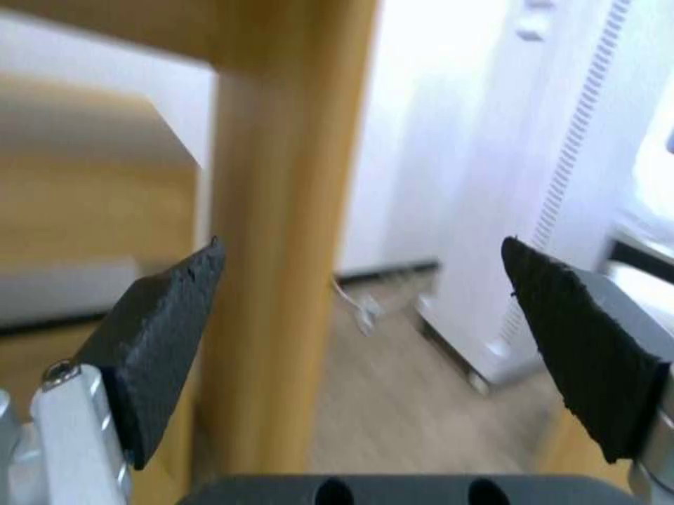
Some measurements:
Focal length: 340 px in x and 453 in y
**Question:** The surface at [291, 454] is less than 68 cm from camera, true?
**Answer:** Yes

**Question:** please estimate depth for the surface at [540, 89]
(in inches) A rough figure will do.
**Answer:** 33 in

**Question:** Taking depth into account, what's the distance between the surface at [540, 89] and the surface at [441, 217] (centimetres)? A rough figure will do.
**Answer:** 79 cm

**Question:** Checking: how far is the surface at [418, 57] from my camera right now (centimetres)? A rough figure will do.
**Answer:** 121 cm

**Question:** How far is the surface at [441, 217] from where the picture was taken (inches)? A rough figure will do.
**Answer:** 63 in

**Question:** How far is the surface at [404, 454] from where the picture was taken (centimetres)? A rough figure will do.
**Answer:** 80 cm

